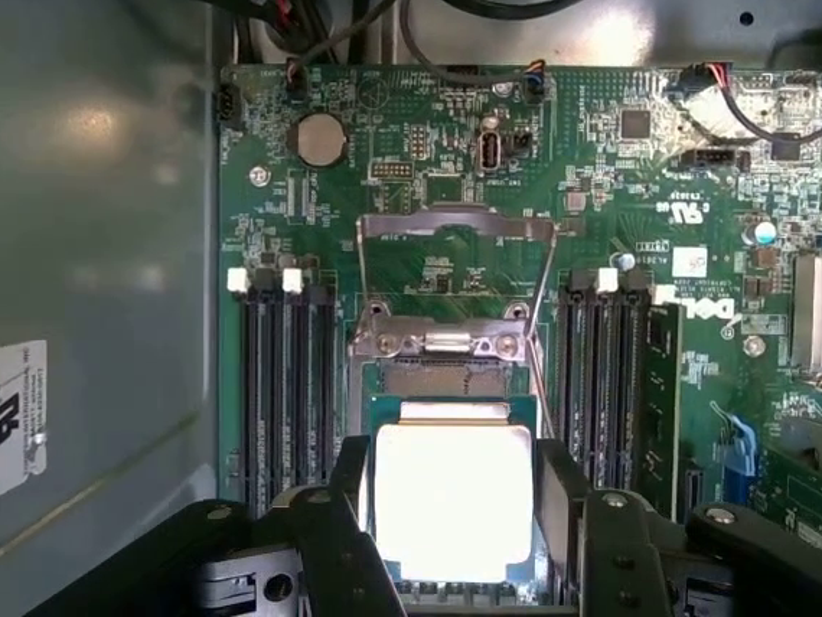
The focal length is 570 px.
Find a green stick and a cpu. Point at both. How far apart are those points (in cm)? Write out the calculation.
Green stick: at (659, 402), depth ≈ 20.3 cm
Cpu: at (452, 495), depth ≈ 13.5 cm
Offset in the image plane ≈ 8.0 cm
Depth offset = 20.3 - 13.5 = 6.8 cm
Straight-line distance = √(offset in the image plane² + depth offset²) = √(8.0² + 6.8²) = 10.5 cm
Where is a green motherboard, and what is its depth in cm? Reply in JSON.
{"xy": [427, 169], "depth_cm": 22.3}
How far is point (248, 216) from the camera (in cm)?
22.6
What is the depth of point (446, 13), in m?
0.233
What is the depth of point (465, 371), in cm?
21.9
